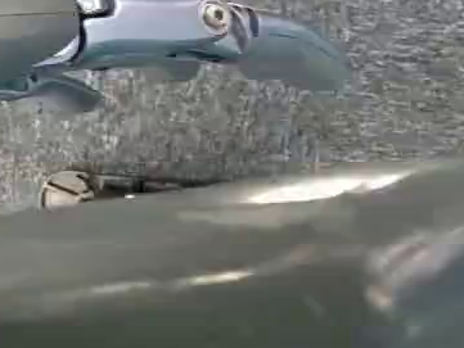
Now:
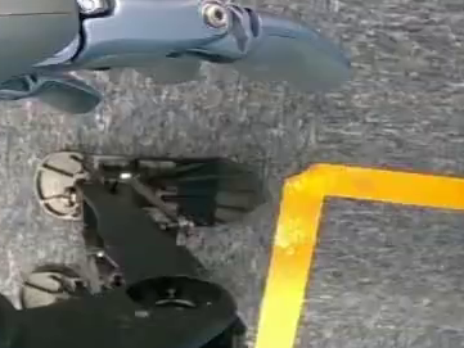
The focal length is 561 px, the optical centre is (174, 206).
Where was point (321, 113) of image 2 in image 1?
[327, 140]
